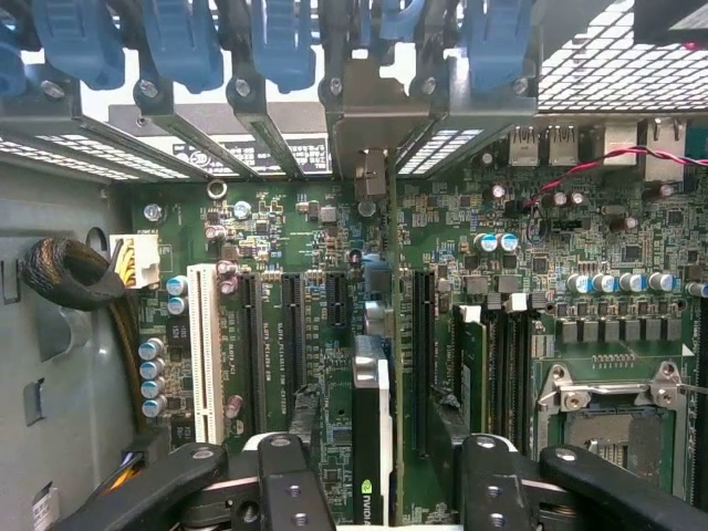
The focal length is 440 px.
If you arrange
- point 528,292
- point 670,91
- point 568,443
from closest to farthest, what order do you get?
point 670,91, point 528,292, point 568,443

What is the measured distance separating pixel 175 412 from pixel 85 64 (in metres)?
0.168

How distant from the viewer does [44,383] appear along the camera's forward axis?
0.153 meters

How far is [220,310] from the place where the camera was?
0.205 metres

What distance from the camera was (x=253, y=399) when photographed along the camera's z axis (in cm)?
20.8

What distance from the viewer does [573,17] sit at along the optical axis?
8.5cm

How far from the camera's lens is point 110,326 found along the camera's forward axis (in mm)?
195

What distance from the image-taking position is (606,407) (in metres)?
0.213

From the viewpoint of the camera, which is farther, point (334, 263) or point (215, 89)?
point (334, 263)

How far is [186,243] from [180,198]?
0.070 feet

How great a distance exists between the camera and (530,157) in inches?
7.48

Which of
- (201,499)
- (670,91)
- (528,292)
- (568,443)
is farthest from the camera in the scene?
(568,443)

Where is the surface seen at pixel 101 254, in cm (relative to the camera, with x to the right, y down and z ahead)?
(-11.0, -0.7, 18.9)

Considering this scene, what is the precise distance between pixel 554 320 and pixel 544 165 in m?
0.074

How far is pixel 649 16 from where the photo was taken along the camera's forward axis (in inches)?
2.93

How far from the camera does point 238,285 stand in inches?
7.93

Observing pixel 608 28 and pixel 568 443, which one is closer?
pixel 608 28

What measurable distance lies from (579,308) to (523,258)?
3.7cm

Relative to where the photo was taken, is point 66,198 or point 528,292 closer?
point 66,198

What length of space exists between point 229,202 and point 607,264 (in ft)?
0.603

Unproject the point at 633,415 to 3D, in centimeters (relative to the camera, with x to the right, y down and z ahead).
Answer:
(14.0, 7.2, 21.4)

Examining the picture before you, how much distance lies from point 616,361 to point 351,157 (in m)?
0.168

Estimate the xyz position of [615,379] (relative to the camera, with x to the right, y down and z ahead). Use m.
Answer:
(0.130, 0.054, 0.214)
